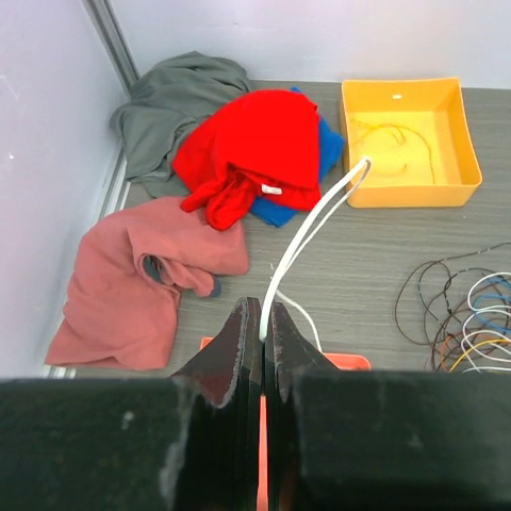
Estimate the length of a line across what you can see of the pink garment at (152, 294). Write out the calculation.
Actual size ≈ 24.4 cm
Edges: (131, 369), (180, 198)
Size in the image = sqrt((180 - 131)^2 + (369 - 198)^2) = 178 px
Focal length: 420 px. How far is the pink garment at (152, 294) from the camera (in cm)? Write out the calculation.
Distance = focal length * actual size / size in the image = 420 * 24.4 / 178 = 57.6 cm
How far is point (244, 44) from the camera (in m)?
0.69
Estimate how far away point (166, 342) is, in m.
0.53
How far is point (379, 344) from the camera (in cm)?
54.2
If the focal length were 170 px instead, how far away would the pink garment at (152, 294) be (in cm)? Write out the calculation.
Distance = focal length * actual size / size in the image = 170 * 24.4 / 178 = 23.3 cm
